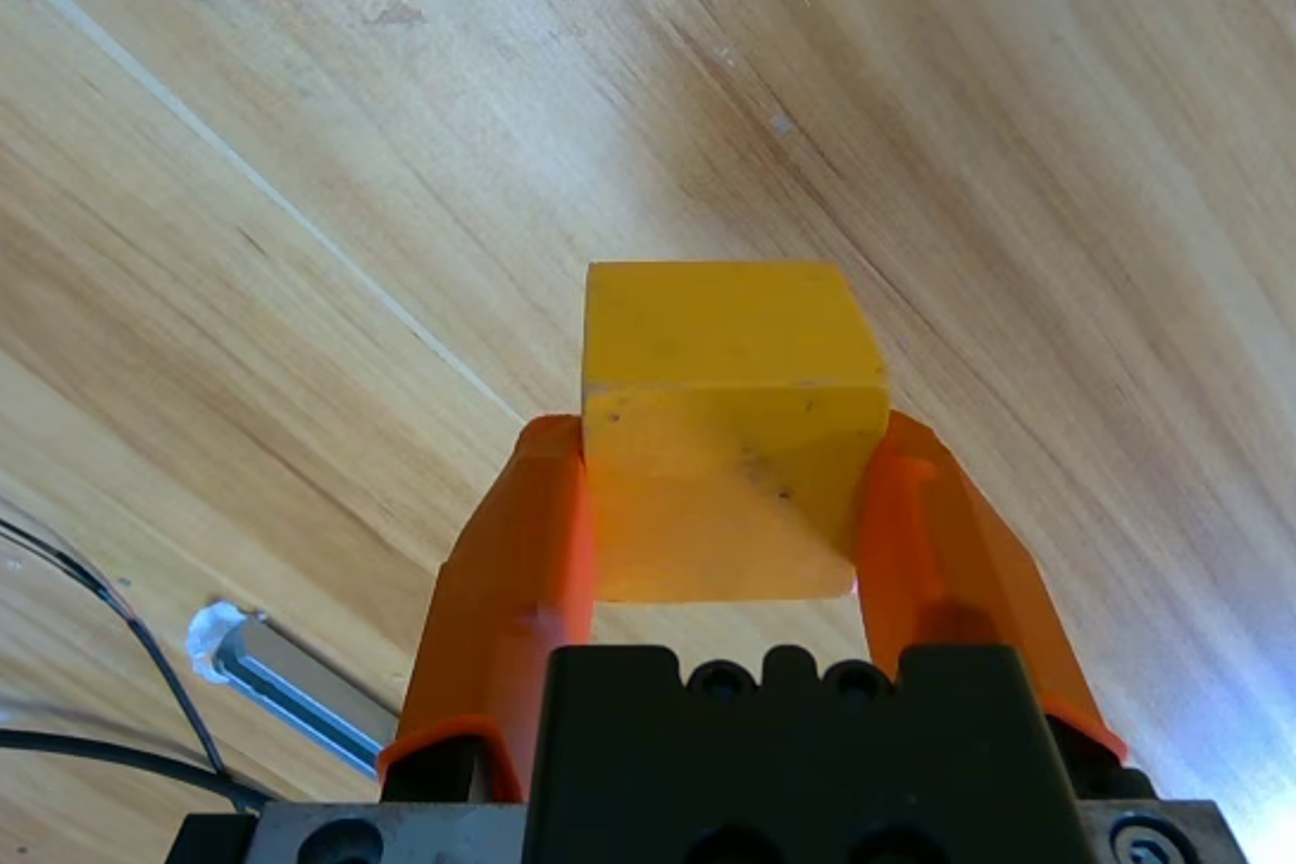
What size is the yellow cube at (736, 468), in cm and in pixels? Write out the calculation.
True size ~ 5.2 cm
Edge pixels: (736, 263), (736, 598)
Apparent size = 598 - 263 = 335 px
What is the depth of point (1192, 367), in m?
0.24
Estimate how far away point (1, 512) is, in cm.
27.0
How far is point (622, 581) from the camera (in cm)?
14.3
